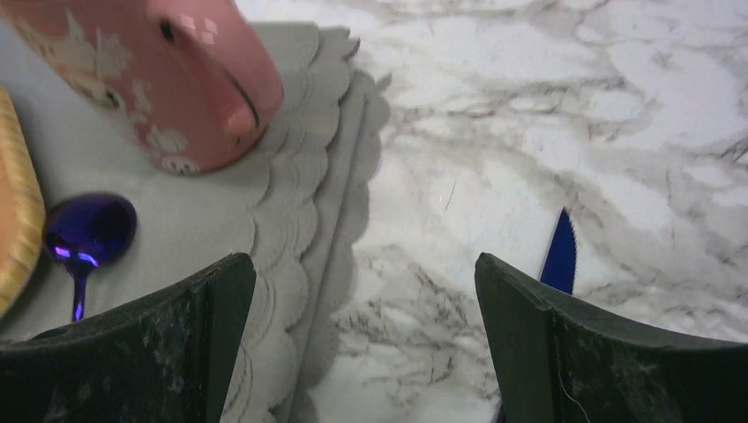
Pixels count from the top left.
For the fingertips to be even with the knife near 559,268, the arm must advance 2.7 cm.
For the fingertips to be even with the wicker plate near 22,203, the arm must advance 4.8 cm.
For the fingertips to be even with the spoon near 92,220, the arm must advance 4.4 cm.
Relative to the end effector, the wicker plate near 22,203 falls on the left.
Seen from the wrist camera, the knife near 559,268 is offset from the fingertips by 10.3 cm to the right.
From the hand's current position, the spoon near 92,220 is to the left.
